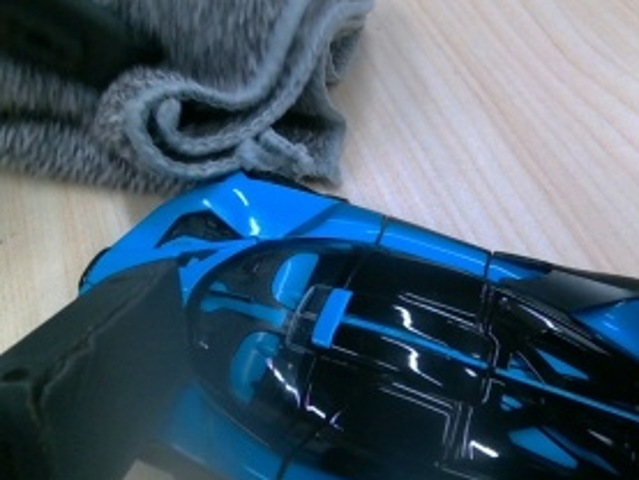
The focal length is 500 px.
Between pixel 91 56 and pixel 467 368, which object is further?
pixel 91 56

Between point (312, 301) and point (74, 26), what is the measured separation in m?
0.095

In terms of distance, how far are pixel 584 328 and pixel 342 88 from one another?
0.112 metres

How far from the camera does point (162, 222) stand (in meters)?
0.124

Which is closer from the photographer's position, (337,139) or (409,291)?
(409,291)

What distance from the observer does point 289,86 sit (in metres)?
0.137

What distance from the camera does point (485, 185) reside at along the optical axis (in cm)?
14.4

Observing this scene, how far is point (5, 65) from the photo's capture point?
0.148 m

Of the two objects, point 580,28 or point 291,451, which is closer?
point 291,451

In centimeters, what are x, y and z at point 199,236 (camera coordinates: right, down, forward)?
(-2.7, -0.1, 11.8)

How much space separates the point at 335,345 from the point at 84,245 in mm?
91

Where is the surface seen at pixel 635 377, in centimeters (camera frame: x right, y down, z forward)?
(5.7, 2.5, 8.4)

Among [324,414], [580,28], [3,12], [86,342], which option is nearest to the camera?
[86,342]

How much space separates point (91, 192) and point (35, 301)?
0.035 meters

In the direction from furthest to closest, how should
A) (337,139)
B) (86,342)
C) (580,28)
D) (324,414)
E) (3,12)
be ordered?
(580,28) > (337,139) > (3,12) > (324,414) > (86,342)

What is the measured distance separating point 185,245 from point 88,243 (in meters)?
0.043

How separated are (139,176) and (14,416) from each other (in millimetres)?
106

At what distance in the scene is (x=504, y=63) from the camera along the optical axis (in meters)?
0.170

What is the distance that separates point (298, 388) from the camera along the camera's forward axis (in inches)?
3.49

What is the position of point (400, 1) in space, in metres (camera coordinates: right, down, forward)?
(0.031, -0.092, 0.192)

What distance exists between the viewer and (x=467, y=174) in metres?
0.147

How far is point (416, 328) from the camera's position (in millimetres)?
86

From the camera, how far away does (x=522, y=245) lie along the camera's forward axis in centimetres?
13.2
